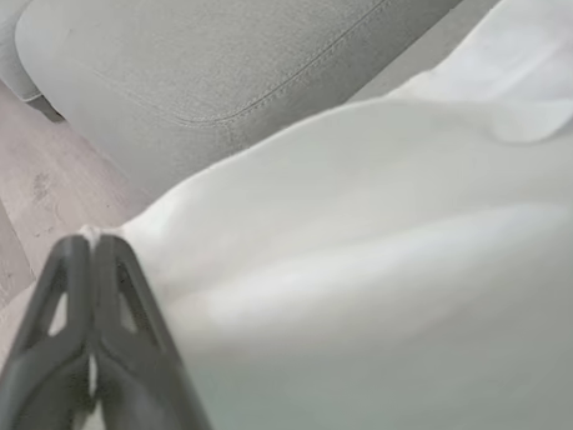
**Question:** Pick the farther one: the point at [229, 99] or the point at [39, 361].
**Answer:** point at [229, 99]

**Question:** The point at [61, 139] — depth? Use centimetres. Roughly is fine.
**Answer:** 159

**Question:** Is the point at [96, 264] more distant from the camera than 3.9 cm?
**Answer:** yes

